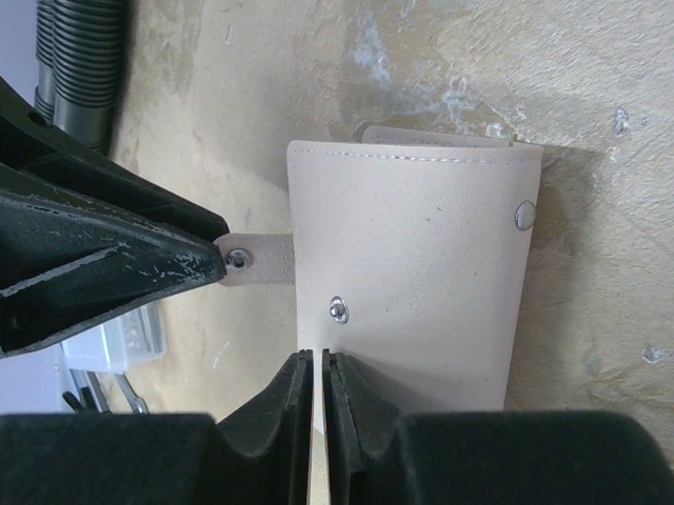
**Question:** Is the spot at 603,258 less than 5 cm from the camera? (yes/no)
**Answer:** No.

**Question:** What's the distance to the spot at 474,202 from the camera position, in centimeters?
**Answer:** 10.8 cm.

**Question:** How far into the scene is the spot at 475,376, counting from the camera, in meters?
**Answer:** 0.120 m.

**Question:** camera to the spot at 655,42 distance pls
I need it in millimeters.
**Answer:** 100 mm.

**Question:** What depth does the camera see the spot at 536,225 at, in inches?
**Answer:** 4.9 in.

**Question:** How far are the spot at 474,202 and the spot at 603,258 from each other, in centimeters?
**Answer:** 3.6 cm.

